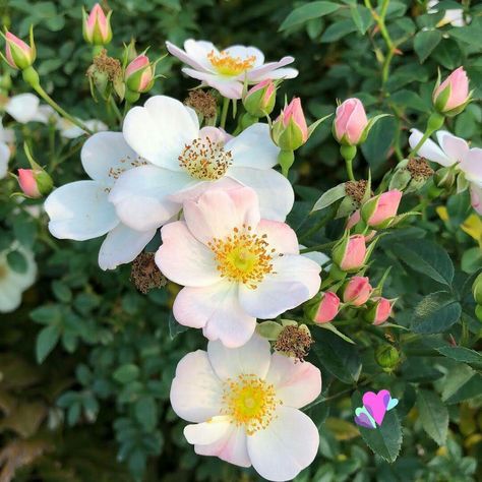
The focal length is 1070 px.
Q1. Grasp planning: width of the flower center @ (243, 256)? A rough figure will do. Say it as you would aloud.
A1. one inch

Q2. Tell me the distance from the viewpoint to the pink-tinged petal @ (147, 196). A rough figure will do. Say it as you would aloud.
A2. fifteen inches

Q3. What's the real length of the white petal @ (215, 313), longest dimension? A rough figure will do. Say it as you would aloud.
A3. one inch

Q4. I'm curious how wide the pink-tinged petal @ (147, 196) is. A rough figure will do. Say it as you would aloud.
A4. one inch

